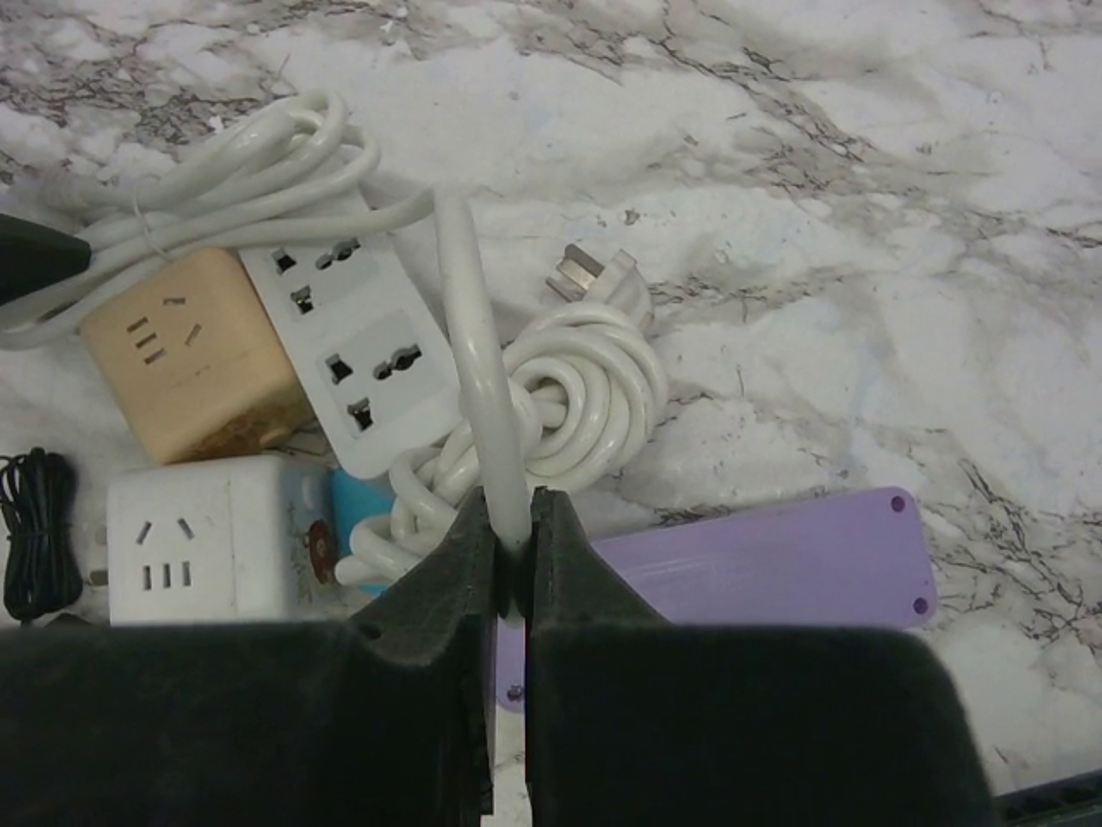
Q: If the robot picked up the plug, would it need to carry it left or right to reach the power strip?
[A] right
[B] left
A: B
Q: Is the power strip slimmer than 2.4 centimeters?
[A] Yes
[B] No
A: B
